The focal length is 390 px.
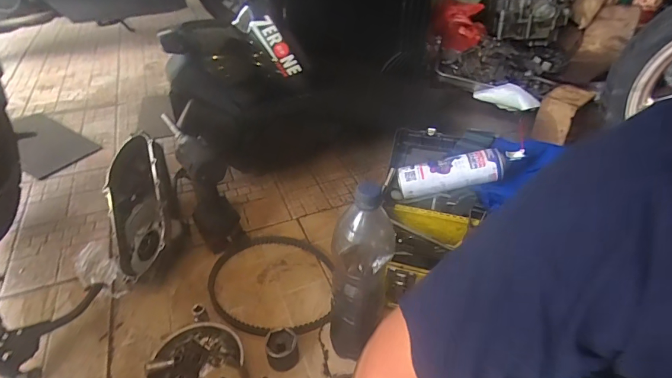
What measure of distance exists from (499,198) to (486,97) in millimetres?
663

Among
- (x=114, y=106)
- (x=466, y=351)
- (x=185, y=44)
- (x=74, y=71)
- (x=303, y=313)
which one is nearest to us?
(x=466, y=351)

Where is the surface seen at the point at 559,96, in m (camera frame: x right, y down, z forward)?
(0.625, -0.260, 1.099)

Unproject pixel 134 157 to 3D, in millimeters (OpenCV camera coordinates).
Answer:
(-505, -78, 984)

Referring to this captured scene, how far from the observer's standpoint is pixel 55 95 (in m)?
1.475

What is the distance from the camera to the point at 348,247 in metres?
0.506

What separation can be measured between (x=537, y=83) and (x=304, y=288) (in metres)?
1.101

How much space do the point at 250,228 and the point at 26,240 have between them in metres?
0.501

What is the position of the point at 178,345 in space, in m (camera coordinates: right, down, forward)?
(-0.263, 0.260, 0.653)

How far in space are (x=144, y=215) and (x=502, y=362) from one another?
80.0 centimetres

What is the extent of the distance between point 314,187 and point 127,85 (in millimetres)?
987

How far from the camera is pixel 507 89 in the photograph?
4.174 feet

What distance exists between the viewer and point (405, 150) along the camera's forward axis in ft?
2.835

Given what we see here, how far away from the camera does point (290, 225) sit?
0.922 meters

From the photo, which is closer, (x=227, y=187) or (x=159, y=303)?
(x=159, y=303)

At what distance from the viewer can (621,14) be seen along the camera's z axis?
1456 mm

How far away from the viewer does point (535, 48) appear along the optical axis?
1.481 m

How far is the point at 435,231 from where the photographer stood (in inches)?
31.50

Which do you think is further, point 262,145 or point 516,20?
point 516,20

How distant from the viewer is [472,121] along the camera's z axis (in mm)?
1253

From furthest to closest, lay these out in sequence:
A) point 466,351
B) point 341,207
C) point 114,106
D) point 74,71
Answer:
point 74,71
point 114,106
point 341,207
point 466,351

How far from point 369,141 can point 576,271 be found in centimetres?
88.0

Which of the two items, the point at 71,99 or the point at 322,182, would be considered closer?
the point at 322,182
